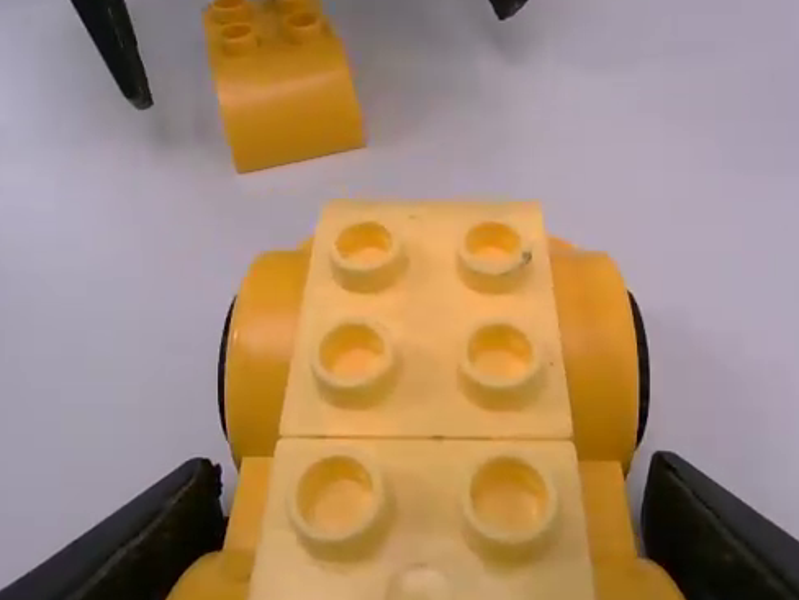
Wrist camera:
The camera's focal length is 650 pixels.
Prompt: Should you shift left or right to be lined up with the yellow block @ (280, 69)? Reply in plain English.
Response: I'd say left.

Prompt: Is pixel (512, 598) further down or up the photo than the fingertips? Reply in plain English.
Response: Pixel (512, 598) is further down in the photo.

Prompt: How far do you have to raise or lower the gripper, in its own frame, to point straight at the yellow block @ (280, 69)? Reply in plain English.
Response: The gripper should go 47 mm up.

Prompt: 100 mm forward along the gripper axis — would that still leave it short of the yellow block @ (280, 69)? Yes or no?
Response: no

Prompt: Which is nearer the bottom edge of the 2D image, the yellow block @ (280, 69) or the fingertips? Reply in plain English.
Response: The fingertips are closer to the bottom edge than the yellow block @ (280, 69).

